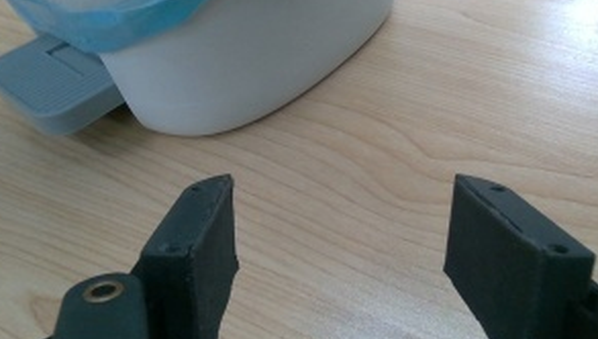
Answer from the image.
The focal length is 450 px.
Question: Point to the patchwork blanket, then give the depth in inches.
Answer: I can't find the patchwork blanket in this picture.

